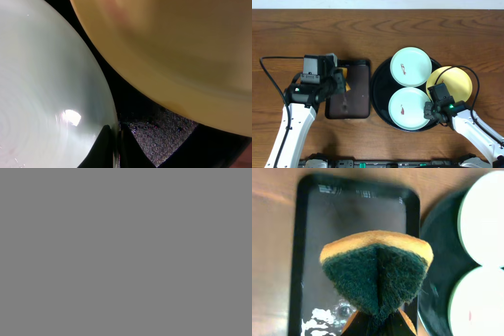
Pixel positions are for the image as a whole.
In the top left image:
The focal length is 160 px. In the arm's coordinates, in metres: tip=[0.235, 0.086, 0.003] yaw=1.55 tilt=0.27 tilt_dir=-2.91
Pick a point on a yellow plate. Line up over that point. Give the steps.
Yellow plate: pixel (177, 49)
Going straight down, the gripper lands at: (110, 137)
Error right in the image ≈ 0.036 m
Error up in the image ≈ 0.052 m
Image right, in the arm's axes = (cos(yaw), sin(yaw)) = (cos(1.55), sin(1.55)) = (0.021, 1.000)
Image up, in the arm's axes = (-sin(yaw), cos(yaw)) = (-1.000, 0.021)
Move = error right * image right + error up * image up = 0.036 * (0.021, 1.000) + 0.052 * (-1.000, 0.021) = (-0.051, 0.037) m
Target = tip + move = (0.235, 0.086) + (-0.051, 0.037) = (0.184, 0.123) m
Distance to move = sqrt((-0.051)^2 + 0.037^2) = 0.063 m
Lined up already (within 0.02 m)? 0.063 >= 0.02, so no
